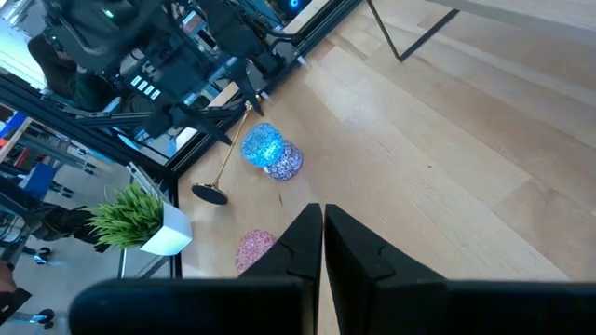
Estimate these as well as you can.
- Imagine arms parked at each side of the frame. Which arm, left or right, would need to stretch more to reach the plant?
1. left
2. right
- 2. right
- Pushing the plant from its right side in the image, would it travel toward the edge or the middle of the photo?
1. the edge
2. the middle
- 1. the edge
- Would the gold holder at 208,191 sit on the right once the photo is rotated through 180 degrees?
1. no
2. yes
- 2. yes
